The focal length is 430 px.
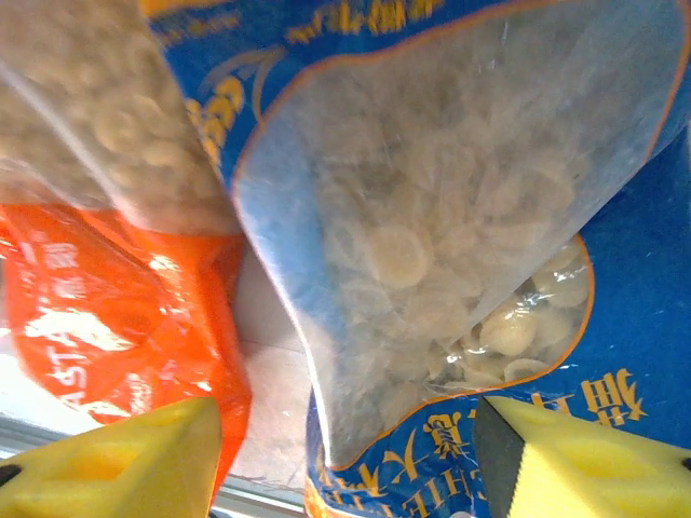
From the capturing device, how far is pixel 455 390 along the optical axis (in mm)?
149

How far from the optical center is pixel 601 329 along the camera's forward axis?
138 millimetres

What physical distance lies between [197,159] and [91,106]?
0.046m

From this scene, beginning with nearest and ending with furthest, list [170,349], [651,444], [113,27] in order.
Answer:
[651,444], [113,27], [170,349]

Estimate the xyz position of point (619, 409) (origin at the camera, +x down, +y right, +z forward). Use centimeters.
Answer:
(4.8, 8.9, 13.4)

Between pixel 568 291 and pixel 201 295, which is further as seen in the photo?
pixel 201 295

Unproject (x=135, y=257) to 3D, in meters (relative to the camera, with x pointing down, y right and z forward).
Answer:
(-0.001, -0.093, 0.192)

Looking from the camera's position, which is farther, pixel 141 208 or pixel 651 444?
pixel 141 208

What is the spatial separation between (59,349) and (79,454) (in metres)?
0.183

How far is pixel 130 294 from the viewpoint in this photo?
0.198 metres

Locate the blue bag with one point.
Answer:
(432, 239)

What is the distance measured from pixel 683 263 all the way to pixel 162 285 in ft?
0.665

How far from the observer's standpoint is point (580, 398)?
0.137 metres

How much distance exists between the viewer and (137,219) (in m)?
0.168

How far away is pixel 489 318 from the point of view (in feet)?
0.484

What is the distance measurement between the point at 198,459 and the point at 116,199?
0.420 feet

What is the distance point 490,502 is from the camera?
0.278 feet

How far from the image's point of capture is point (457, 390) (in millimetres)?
149
